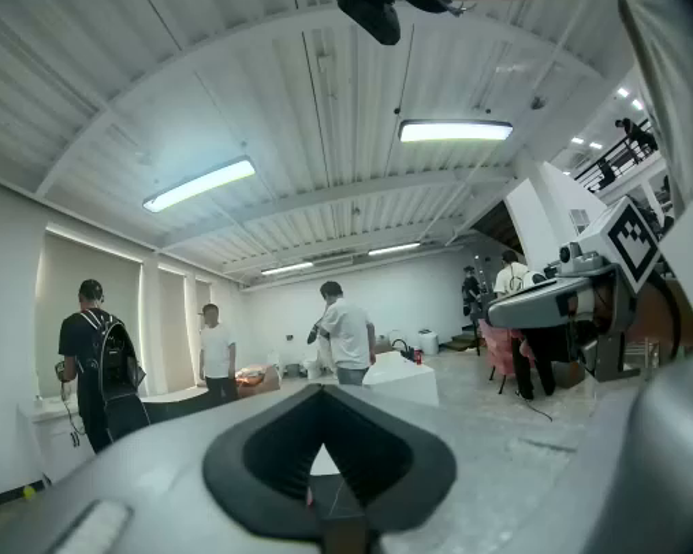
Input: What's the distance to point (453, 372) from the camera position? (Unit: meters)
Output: From the viewpoint of this photo, point (453, 372) is 3.09 m away.
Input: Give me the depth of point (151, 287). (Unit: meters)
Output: The z-distance from the camera to point (151, 287) is 2.27 m.
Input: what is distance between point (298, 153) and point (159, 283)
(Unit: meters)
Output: Between point (298, 153) and point (159, 283), the distance is 2.94 m.
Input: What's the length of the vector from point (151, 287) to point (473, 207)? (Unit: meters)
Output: The vector from point (151, 287) to point (473, 207) has a length of 5.67 m.
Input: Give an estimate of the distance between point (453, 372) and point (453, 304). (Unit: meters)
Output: The distance of point (453, 372) from point (453, 304) is about 2.33 m.
